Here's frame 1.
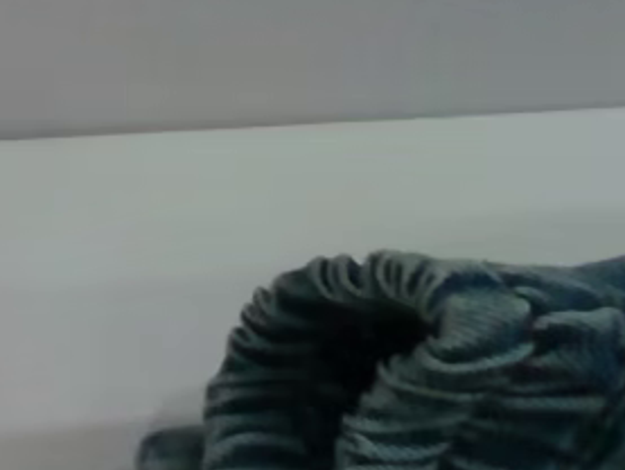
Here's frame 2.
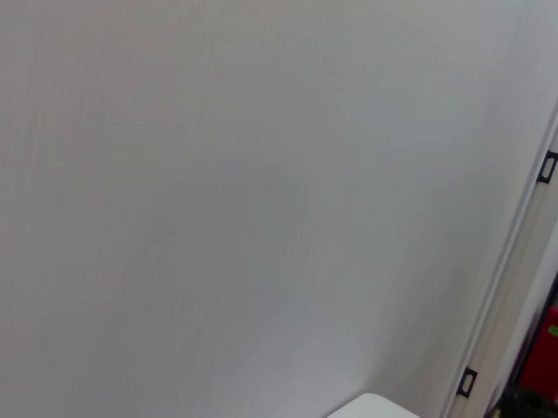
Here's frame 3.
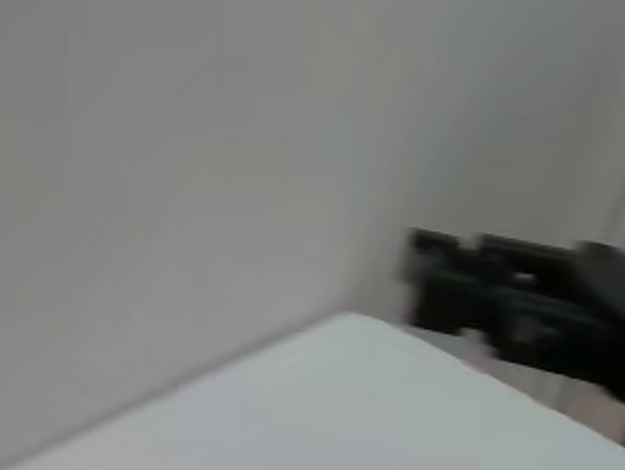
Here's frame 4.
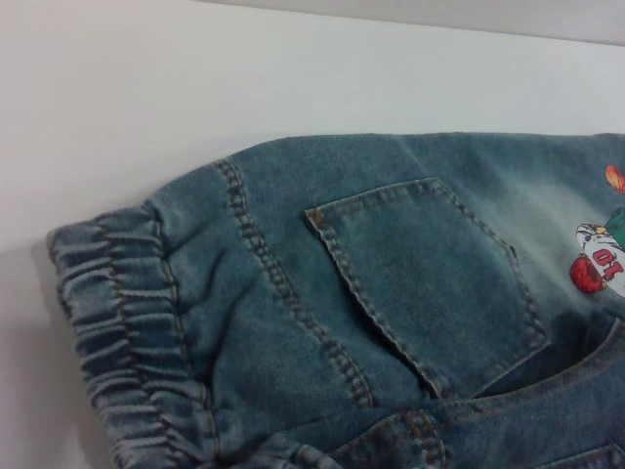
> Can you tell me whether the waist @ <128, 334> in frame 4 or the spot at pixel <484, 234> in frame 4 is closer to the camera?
The waist @ <128, 334> in frame 4.
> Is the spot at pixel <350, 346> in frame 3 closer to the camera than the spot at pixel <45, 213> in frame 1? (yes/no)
No.
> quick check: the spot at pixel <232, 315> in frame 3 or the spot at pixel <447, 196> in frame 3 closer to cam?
The spot at pixel <232, 315> in frame 3.
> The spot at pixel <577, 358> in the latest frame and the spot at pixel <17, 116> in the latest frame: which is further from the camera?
The spot at pixel <577, 358> in the latest frame.
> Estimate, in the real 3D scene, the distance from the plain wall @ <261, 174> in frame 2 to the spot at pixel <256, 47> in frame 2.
~4.0 in.
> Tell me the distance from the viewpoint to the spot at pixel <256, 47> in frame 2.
~14.9 in.
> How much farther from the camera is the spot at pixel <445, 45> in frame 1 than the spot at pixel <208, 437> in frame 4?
5.3 in.
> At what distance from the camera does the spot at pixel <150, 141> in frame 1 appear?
~13.3 in.
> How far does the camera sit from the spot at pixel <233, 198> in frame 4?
~11.1 in.
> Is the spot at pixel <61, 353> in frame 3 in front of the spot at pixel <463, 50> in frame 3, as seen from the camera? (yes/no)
Yes.
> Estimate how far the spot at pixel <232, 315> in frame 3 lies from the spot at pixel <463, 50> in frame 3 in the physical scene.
~8.4 in.
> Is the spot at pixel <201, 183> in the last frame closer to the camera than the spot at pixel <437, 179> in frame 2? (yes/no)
Yes.
